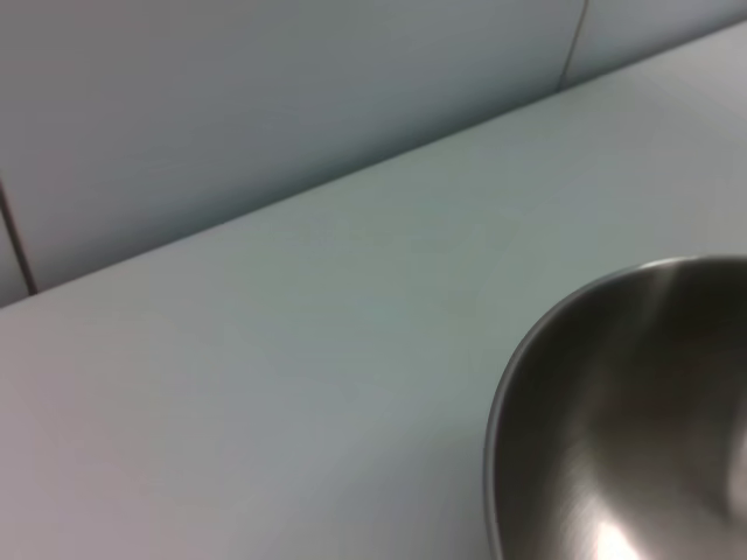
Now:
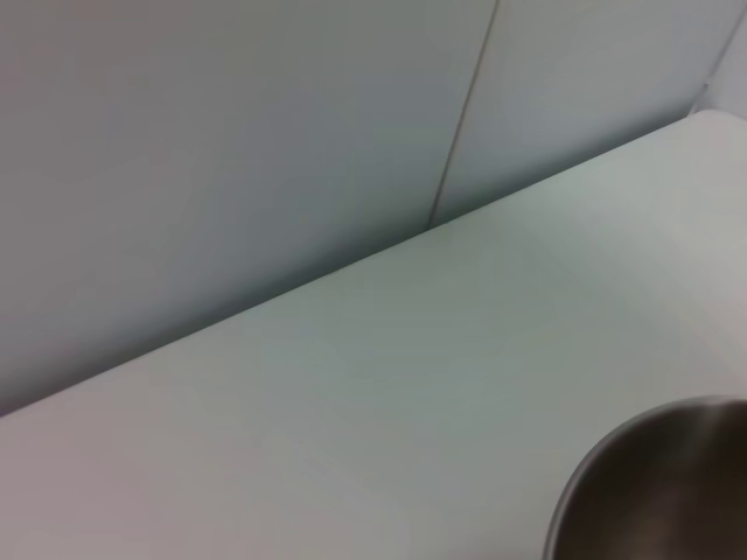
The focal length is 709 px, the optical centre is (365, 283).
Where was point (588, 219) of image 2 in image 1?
[708, 83]
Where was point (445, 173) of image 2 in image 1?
[574, 40]
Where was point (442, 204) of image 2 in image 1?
[570, 72]
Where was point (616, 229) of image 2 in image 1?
[735, 90]
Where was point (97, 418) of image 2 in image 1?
[307, 221]
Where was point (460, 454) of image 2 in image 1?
[600, 254]
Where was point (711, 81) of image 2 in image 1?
out of view
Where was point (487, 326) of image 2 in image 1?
[618, 164]
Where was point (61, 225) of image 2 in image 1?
[285, 58]
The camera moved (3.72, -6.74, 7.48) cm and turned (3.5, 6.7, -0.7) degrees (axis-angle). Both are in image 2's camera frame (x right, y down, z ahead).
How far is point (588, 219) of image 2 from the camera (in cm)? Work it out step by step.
Match in image 1: (708, 83)
Lens distortion: small
Corrected for the turn = (708, 83) rotated by (-3.5, -6.7, 0.7) degrees = (609, 141)
Parallax in y = 141 − 219 = -78 px
Pixels from centre = 141 − 283 = -142 px
Depth = (focal length × move down − pixels from centre × move ahead) / parallax = (709 × (-6.74) − (-142) × 7.48) / (-78) = (-4778.66 − (-1062.16)) / (-78) = -3716.5 / (-78) = 47.6 cm
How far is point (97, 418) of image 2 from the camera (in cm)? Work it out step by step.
Match in image 1: (307, 221)
Lens distortion: small
Corrected for the turn = (307, 221) rotated by (-3.5, -6.7, 0.7) degrees = (223, 263)
Parallax in y = 263 − 418 = -155 px
Pixels from centre = 263 − 283 = -20 px
Depth = (focal length × move down − pixels from centre × move ahead) / parallax = (709 × (-6.74) − (-20) × 7.48) / (-155) = (-4778.66 − (-149.6)) / (-155) = -4629.06 / (-155) = 29.9 cm
